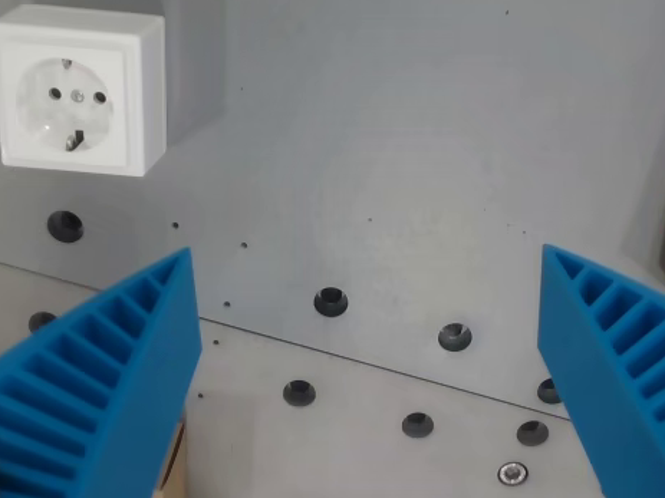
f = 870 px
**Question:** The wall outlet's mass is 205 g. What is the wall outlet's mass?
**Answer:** 205 g

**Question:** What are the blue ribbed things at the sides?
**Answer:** They are the fingers of a gripper.

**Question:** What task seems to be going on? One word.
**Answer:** Unclear

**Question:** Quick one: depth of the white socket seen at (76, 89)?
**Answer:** 38.3 centimeters.

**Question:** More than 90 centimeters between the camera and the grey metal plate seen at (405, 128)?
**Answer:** No.

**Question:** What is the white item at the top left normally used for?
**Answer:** It is used to plug in electrical devices for power.

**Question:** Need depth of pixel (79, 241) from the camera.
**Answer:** 45.2 centimeters.

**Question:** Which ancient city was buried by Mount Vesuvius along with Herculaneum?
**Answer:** Pompeii was buried by the eruption of Mount Vesuvius in AD 79.

